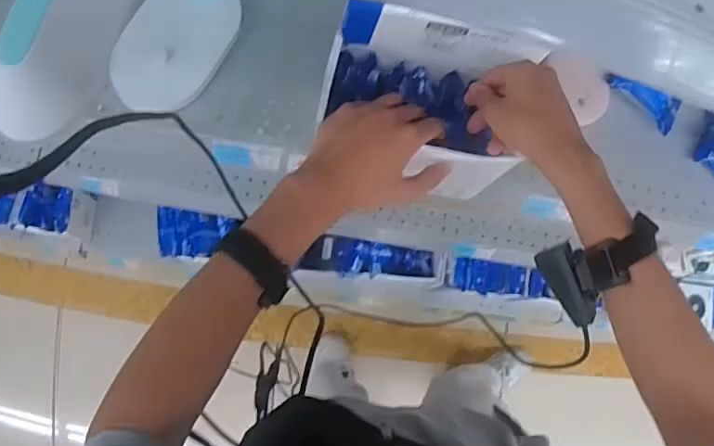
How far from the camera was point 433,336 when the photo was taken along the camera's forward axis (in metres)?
1.507

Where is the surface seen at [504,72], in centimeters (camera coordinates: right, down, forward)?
(12.4, -13.3, 47.8)

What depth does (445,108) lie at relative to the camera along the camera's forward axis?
0.575 meters

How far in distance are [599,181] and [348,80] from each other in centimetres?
27.4

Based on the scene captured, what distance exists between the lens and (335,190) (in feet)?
1.489

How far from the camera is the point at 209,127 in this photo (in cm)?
64.4

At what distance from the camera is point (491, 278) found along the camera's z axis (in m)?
1.197

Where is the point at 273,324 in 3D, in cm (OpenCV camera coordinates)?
(-22.1, 25.1, 145.4)

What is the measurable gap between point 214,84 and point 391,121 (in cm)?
27.3

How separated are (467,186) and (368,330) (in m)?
0.934

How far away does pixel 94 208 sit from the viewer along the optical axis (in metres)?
1.215

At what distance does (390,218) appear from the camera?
3.325ft

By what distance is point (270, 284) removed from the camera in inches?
16.39

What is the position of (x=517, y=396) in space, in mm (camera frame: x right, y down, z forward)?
(531, 595, 1836)

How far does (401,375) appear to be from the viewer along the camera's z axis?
1330mm
